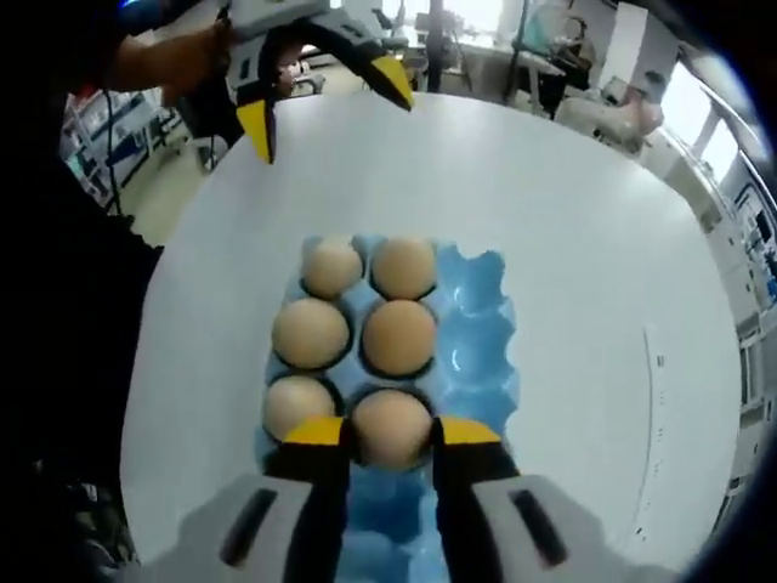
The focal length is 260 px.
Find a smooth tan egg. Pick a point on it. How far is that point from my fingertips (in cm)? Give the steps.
Where the fingertips would meet: pixel (412, 403), depth: about 12.8 cm
Smooth tan egg: pixel (403, 264), depth: about 14.6 cm
Forward = object depth - fingertip depth = 14.6 - 12.8 = 1.8 cm
Right of the fingertips: about -0.4 cm
Down from the fingertips: about -7.6 cm
Total distance = sqrt(forward^2 + right^2 + down^2) = sqrt(1.8^2 + (-0.4)^2 + (-7.6)^2) = 7.8 cm
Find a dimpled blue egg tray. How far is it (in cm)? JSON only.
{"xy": [384, 492], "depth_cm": 10.6}
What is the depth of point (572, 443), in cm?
13.4
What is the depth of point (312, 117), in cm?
32.6
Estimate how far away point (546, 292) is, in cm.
18.8
